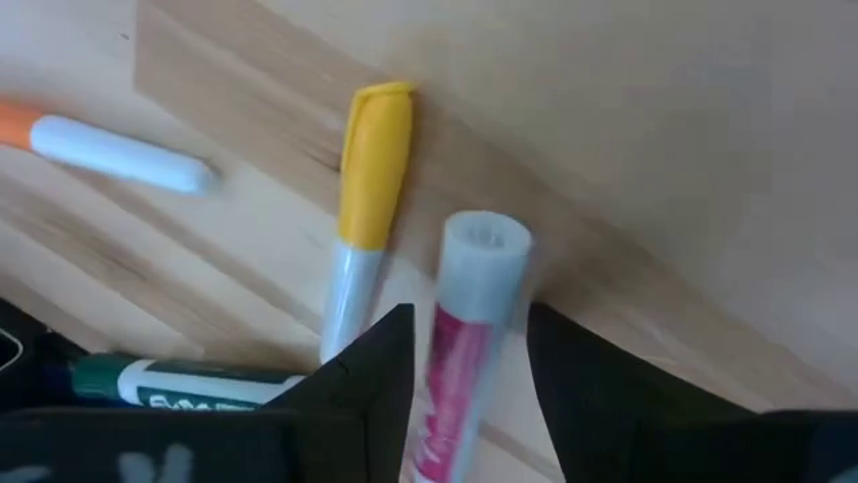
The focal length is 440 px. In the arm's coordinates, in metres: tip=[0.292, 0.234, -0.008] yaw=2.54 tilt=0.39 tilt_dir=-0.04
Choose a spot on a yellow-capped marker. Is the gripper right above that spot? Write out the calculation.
Yellow-capped marker: pixel (377, 146)
Spot straight below the gripper: (472, 317)
Error right in the picture ≈ -0.021 m
Error up in the picture ≈ 0.044 m
Picture right, in the arm's axes = (cos(yaw), sin(yaw)) = (cos(2.54), sin(2.54)) = (-0.824, 0.566)
Picture up, in the arm's axes = (-sin(yaw), cos(yaw)) = (-0.566, -0.824)
Move = error right × picture right + error up × picture up = -0.021 × (-0.824, 0.566) + 0.044 × (-0.566, -0.824) = (-0.008, -0.048) m
Target = tip + move = (0.292, 0.234) + (-0.008, -0.048) = (0.284, 0.186) m
Length of the move = √((-0.008)² + (-0.048)²) = 0.049 m
Lined up (within 0.02 m)? 0.049 ≥ 0.02, so no
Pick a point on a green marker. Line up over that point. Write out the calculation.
Green marker: pixel (182, 387)
Spot straight below the gripper: (472, 317)
Error right in the picture ≈ -0.097 m
Error up in the picture ≈ -0.048 m
Picture right, in the arm's axes = (cos(yaw), sin(yaw)) = (cos(2.54), sin(2.54)) = (-0.824, 0.566)
Picture up, in the arm's axes = (-sin(yaw), cos(yaw)) = (-0.566, -0.824)
Move = error right × picture right + error up × picture up = -0.097 × (-0.824, 0.566) + (-0.048) × (-0.566, -0.824) = (0.107, -0.015) m
Target = tip + move = (0.292, 0.234) + (0.107, -0.015) = (0.399, 0.219) m
Length of the move = √(0.107² + (-0.015)²) = 0.108 m
Lined up before the move (within 0.02 m)? 0.108 ≥ 0.02, so no
